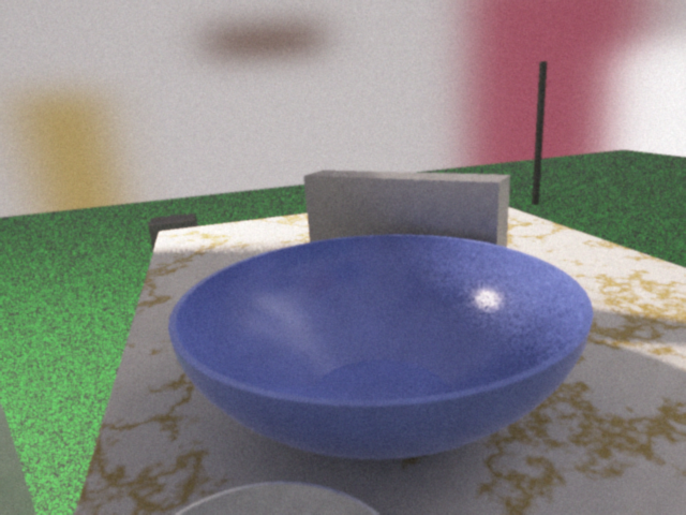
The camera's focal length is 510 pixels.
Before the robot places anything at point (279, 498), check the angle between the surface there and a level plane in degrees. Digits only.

84

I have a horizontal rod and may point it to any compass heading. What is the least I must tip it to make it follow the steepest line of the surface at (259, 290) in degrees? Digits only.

60

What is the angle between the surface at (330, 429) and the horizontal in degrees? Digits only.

71

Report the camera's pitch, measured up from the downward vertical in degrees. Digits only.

72

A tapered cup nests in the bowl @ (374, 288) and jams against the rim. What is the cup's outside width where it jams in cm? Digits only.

21.9

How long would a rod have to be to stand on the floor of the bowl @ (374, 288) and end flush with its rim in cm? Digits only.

7.1

